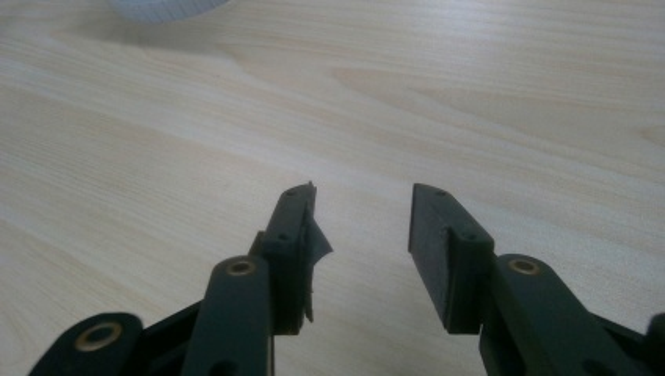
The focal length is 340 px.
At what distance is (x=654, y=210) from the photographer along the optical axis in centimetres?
13.2

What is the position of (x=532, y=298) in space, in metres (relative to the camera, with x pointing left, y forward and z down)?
(-0.037, 0.062, 0.020)

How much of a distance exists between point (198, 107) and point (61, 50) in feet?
0.49

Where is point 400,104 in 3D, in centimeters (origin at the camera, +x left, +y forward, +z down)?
(-3.5, 17.5, -4.3)

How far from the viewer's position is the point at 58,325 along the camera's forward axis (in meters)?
0.17

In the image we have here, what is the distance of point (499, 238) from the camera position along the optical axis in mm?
141

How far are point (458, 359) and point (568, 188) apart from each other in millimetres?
84

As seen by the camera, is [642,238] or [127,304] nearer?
[642,238]

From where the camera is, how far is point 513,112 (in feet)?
0.53

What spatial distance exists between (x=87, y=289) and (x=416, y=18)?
230 mm

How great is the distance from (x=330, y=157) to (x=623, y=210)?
12.5 cm

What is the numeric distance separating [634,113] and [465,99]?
70 millimetres

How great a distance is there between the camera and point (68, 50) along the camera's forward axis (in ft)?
0.85

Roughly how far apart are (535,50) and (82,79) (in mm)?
289

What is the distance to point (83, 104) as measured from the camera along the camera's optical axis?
23.0cm

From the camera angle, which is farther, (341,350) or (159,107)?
(159,107)

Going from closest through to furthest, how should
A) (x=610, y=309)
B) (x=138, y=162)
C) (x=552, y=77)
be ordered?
(x=610, y=309)
(x=552, y=77)
(x=138, y=162)

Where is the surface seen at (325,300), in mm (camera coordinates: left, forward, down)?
(3, 146, 48)

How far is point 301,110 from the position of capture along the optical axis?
187 mm

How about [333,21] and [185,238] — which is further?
[333,21]

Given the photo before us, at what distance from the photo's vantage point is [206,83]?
211mm

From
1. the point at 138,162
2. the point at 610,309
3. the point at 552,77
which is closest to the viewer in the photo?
the point at 610,309

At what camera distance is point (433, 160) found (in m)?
0.16
